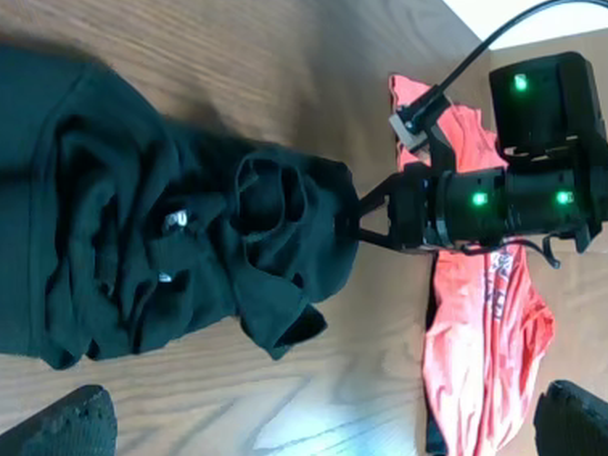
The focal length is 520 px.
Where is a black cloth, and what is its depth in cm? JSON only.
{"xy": [42, 266], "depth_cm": 28.2}
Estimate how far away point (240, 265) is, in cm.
36.9
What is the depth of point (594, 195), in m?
0.334
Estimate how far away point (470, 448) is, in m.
0.847
